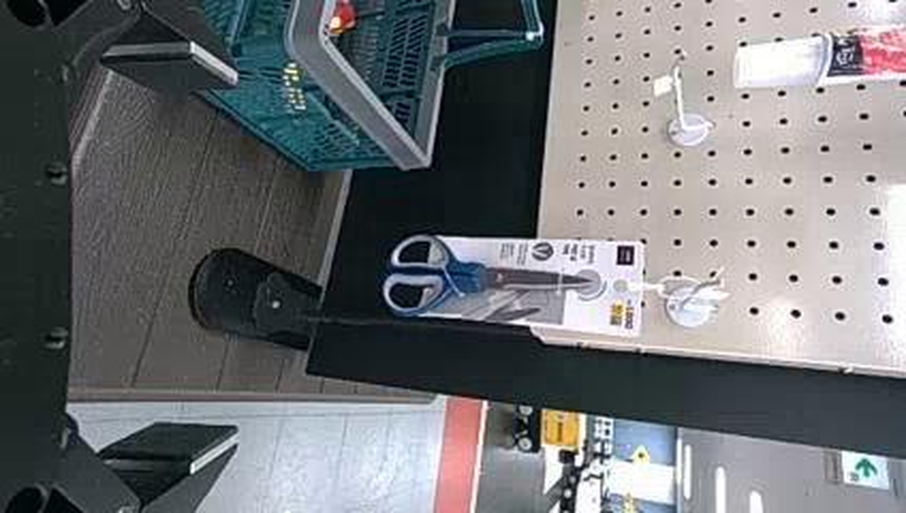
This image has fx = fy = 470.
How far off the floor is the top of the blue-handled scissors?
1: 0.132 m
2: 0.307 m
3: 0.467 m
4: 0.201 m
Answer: 2
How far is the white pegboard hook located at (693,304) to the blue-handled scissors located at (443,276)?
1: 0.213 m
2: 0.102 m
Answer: 1
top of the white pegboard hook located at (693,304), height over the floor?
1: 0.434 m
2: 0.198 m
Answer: 1
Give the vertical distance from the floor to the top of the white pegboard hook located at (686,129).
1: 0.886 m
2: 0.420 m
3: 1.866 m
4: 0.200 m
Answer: 2
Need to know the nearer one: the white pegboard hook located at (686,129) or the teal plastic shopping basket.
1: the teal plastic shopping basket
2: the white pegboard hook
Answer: 1
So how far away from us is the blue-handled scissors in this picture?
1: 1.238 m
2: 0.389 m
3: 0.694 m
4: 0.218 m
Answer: 2
